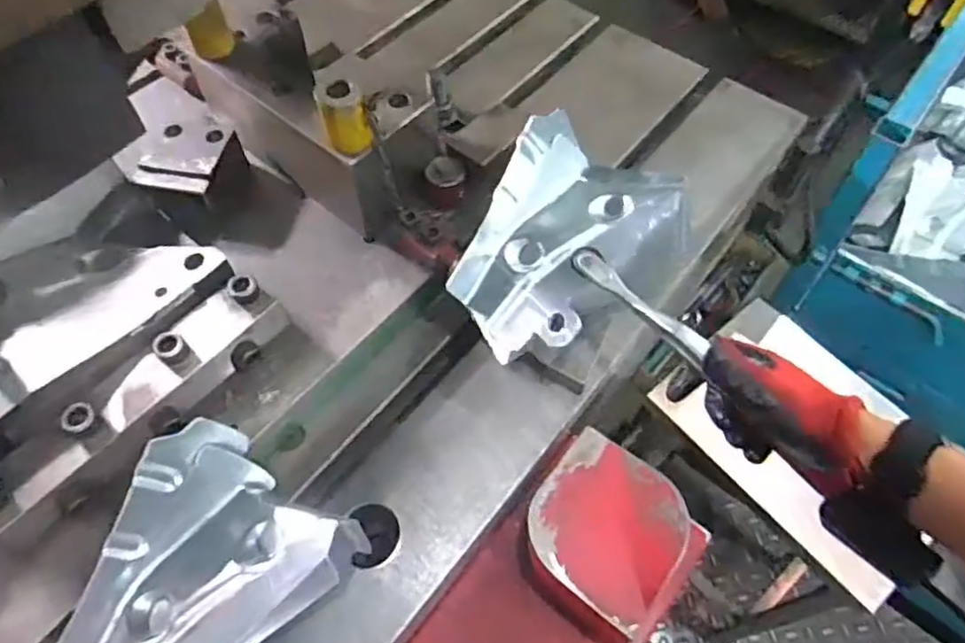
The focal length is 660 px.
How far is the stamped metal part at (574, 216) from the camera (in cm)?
61.3
